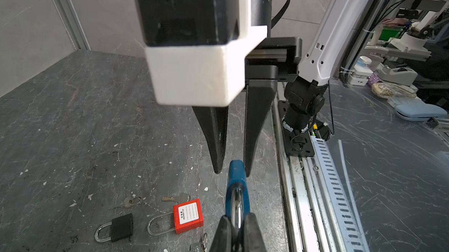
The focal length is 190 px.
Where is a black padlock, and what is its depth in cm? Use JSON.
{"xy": [120, 224], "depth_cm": 29.5}
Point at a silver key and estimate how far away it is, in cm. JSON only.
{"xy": [182, 198], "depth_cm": 34.3}
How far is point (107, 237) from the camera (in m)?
0.281
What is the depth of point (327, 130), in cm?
51.6
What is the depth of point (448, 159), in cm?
49.4
